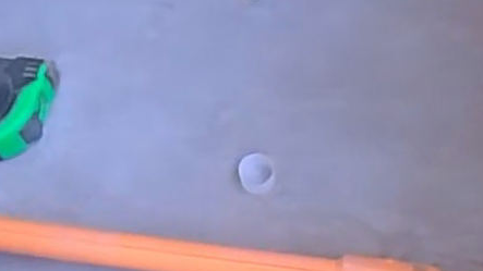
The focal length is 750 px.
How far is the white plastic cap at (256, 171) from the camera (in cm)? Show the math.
Opposite edges: (256, 152), (256, 194)
Real size ≈ 3.3 cm
Size in the image = 194 − 152 = 42 px
Depth = focal length × real size ÷ size in the image = 750 × 3.3 ÷ 42 = 58.9 cm
